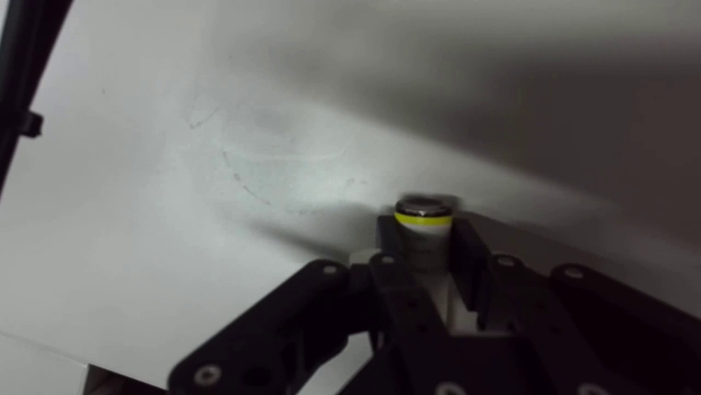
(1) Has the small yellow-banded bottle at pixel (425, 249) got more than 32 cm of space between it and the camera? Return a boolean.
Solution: False
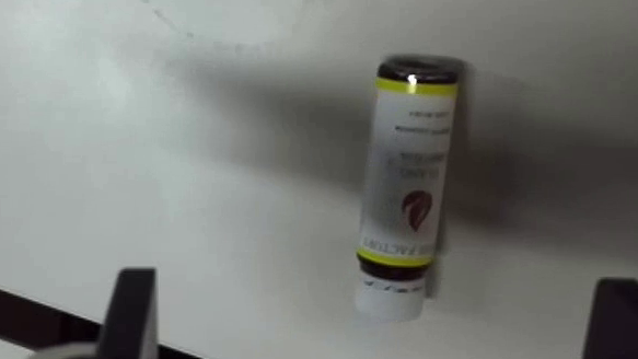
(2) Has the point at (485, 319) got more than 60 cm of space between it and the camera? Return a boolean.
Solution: False
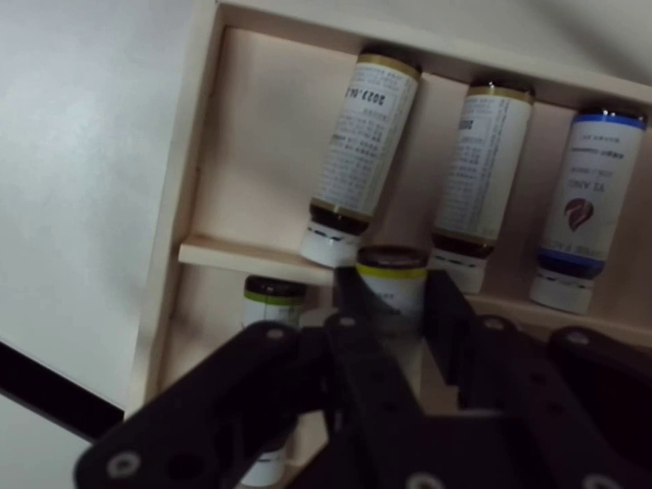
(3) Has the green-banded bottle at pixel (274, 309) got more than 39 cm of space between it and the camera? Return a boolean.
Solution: False
